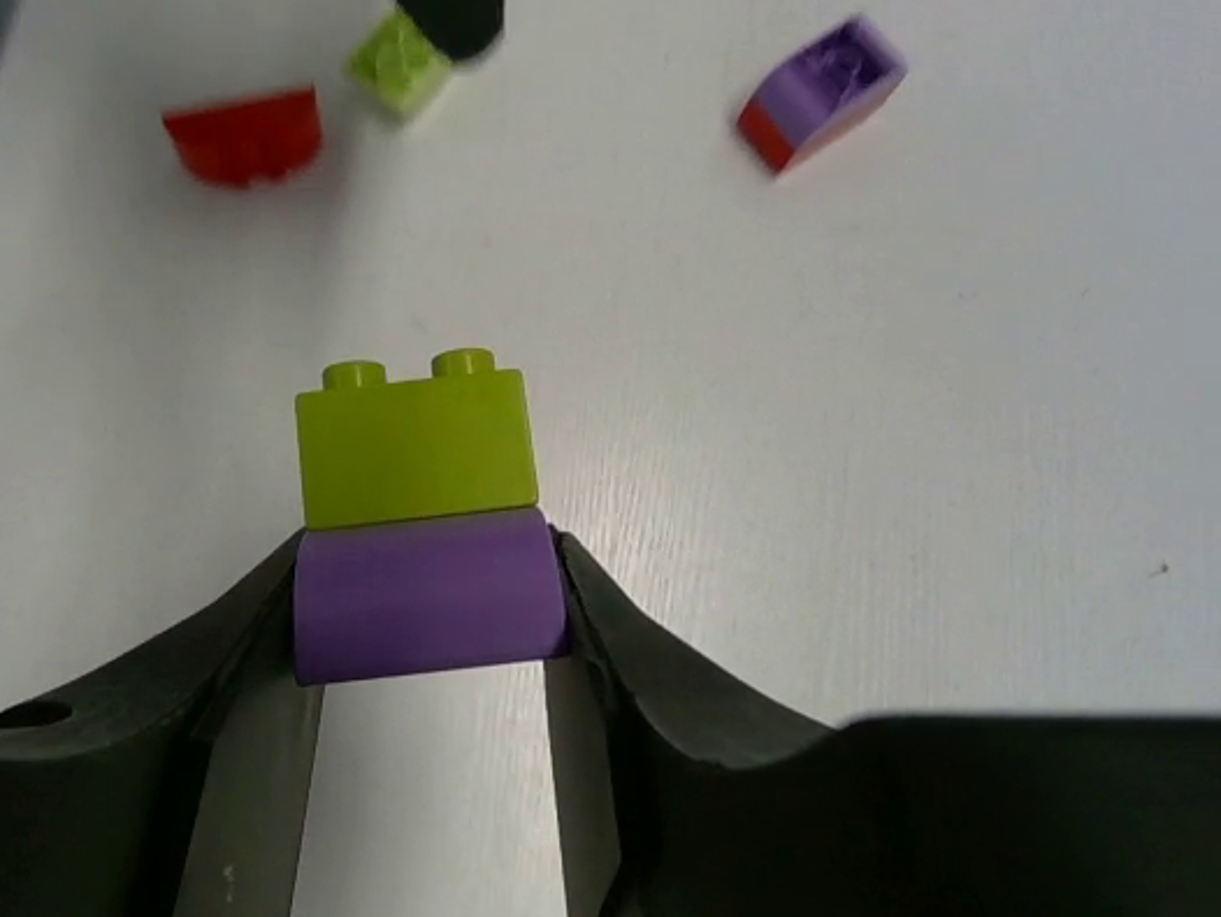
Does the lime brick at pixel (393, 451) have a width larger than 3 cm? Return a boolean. False
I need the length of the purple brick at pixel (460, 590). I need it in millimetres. Around 33 mm
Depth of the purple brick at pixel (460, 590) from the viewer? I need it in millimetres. Around 109 mm
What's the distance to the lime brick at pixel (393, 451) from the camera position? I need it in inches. Around 4.9 in
